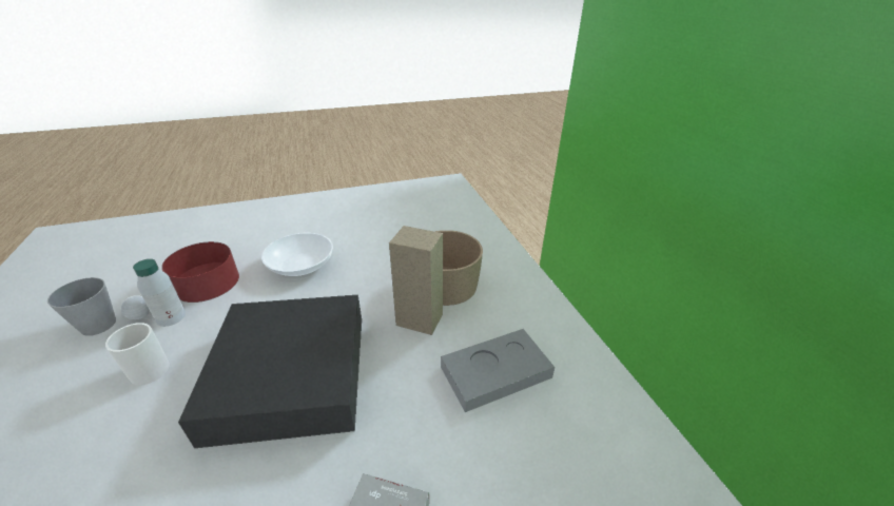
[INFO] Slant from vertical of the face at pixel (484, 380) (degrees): 90°
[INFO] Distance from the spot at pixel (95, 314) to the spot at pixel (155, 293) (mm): 100 mm
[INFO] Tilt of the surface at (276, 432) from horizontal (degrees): 90°
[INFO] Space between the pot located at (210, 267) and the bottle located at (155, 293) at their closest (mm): 17 mm
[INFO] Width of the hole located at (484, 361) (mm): 42 mm
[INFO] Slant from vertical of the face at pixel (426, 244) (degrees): 89°
